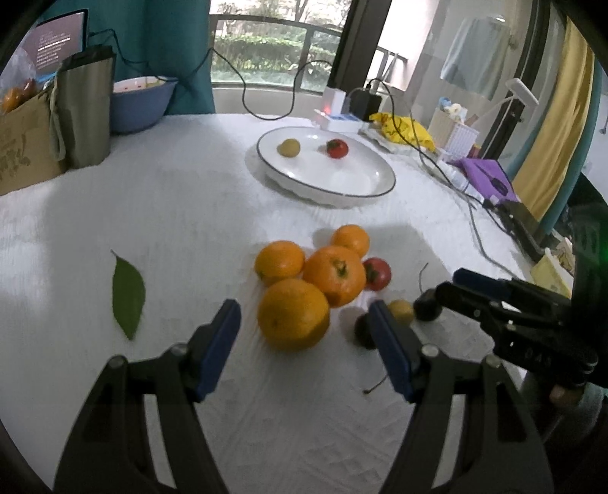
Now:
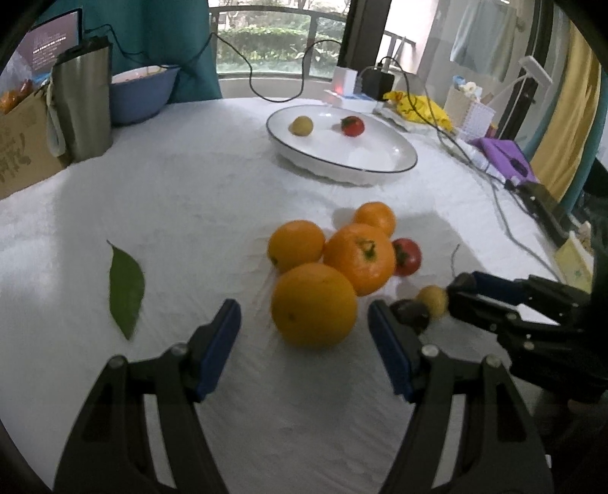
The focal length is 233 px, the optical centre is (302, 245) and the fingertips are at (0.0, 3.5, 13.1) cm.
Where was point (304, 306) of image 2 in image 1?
[285, 315]
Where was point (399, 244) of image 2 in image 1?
[370, 263]
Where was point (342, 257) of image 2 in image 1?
[318, 274]
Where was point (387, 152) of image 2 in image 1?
[367, 176]
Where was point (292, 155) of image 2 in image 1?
[279, 178]
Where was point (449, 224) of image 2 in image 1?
[423, 243]
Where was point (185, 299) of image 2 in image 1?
[183, 307]
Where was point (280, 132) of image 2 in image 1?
[269, 153]
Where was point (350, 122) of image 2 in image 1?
[335, 145]
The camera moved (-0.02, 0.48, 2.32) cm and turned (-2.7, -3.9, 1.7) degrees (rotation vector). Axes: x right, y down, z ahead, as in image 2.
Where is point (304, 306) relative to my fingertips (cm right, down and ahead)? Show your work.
Same point in image 1: (285, 315)
Lens distortion: small
Without the rotation = (285, 315) rotated by (2.7, 3.9, -1.7) degrees = (303, 303)
Parallax in y = 303 − 306 = -3 px, too small to triangulate
Estimated depth ≈ 9.6 cm
Right of the camera = (x − centre x) × depth ÷ focal length = (304 − 302) × 9.6 ÷ 233 = 0.1 cm
Down from the camera = (y − centre y) × depth ÷ focal length = (306 − 245) × 9.6 ÷ 233 = 2.5 cm
Offset = (right, down, depth) − fingertips = (0.1, 2.5, 9.6) − (0.0, 3.5, 13.1) = (0.1, -1.0, -3.5) cm
Is that point where the fingertips would close? maybe
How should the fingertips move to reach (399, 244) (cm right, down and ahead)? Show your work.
Same point in image 1: (370, 263)
Lens distortion: too large to triangulate
Estimated depth ≈ 14.7 cm
Right of the camera ≈ 6.6 cm
Down from the camera ≈ -0.1 cm
Offset = (right, down, depth) − fingertips = (6.6, -0.1, 14.7) − (0.0, 3.5, 13.1) = (6.6, -3.6, 1.6) cm
Is that point where the fingertips would close? no
